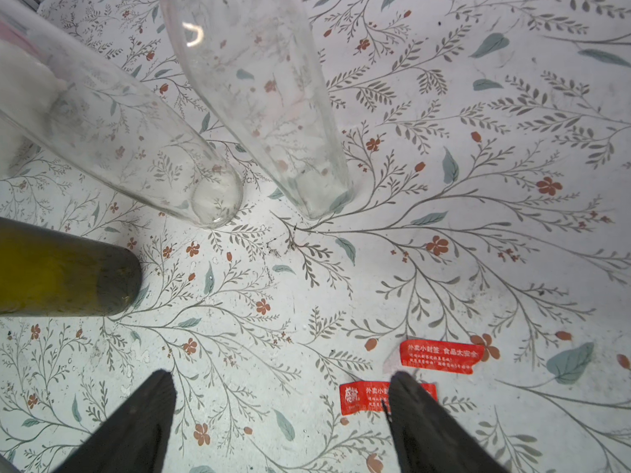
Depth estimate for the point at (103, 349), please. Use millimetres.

~306 millimetres

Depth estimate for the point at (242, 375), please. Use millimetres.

~265 millimetres

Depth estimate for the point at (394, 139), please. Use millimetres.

~283 millimetres

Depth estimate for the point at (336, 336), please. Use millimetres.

~255 millimetres

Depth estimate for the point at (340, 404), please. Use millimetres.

~228 millimetres

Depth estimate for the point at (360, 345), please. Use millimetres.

~250 millimetres

